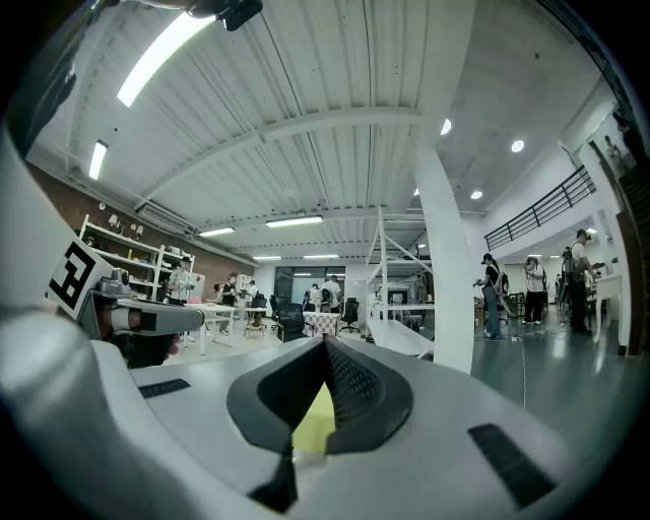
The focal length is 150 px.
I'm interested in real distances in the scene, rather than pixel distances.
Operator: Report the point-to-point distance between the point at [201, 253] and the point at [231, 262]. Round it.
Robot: 111 centimeters
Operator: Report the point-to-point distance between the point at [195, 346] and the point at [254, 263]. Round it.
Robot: 356 centimeters
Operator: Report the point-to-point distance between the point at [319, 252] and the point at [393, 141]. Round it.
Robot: 389 centimeters
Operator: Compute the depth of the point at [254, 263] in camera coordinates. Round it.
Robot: 531 centimeters
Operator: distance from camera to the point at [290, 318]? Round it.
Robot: 256 centimeters
